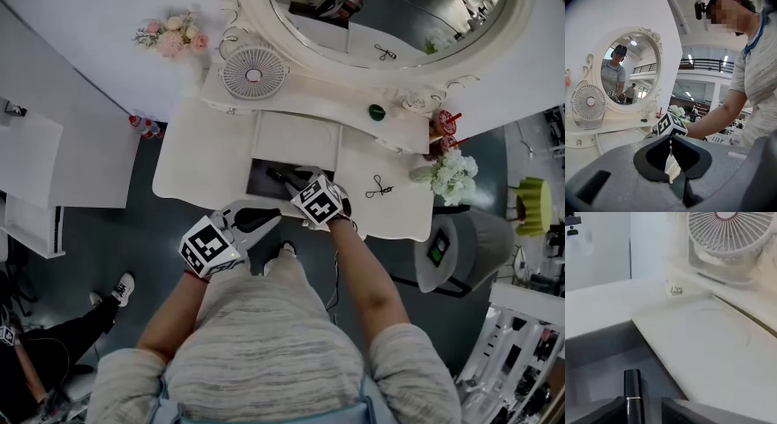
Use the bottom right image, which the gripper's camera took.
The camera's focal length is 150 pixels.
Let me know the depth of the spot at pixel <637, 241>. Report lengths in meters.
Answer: 0.840 m
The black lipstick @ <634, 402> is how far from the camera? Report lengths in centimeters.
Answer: 13.6 cm
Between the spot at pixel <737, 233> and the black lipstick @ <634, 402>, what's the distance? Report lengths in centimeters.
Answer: 26.7 cm
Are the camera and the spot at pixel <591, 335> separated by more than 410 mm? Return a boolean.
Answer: false
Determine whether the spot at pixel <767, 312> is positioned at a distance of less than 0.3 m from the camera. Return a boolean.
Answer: true
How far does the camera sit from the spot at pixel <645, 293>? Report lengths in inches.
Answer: 15.8 in
